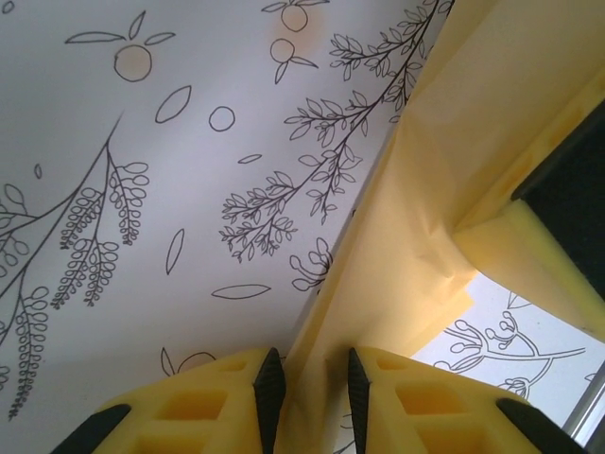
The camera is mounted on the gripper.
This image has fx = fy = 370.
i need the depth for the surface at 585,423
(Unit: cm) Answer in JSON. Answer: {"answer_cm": 12.4}
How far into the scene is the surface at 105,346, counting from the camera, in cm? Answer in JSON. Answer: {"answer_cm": 8.4}
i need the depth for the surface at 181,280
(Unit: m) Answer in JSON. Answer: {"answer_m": 0.087}
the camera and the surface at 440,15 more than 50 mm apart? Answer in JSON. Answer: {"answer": true}
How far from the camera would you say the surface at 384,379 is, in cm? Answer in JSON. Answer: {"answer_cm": 7.1}
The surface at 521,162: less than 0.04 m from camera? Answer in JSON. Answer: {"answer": false}
